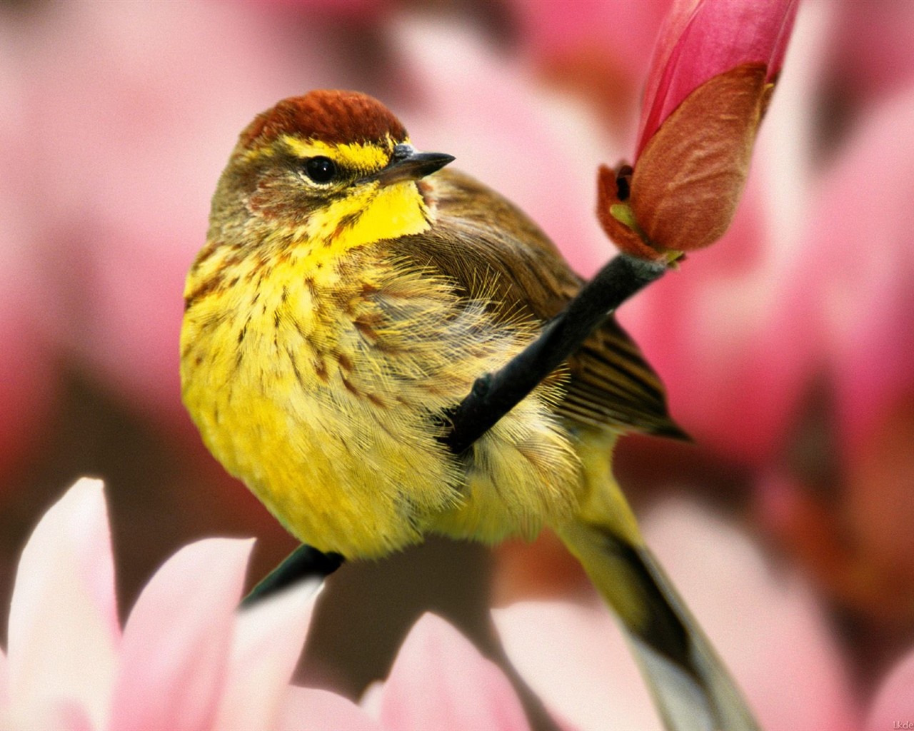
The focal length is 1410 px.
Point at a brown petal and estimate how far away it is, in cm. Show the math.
Location: (699, 160)
Edge pixels: (653, 245), (752, 64)
Span in the image = √((752 − 653)² + (245 − 64)²) = 206 px
Real span ≈ 2.6 cm
Distance from the camera = focal length × real span / span in the image = 1410 × 2.6 / 206 = 17.8 cm
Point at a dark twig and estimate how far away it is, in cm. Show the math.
Location: (502, 389)
Edge pixels: (242, 605), (648, 261)
Span in the image = √((648 − 242)² + (605 − 261)²) = 532 px
Real span ≈ 7.4 cm
Distance from the camera = focal length × real span / span in the image = 1410 × 7.4 / 532 = 19.6 cm
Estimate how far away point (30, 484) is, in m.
0.273
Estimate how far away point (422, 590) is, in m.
0.287
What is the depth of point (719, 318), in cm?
30.3
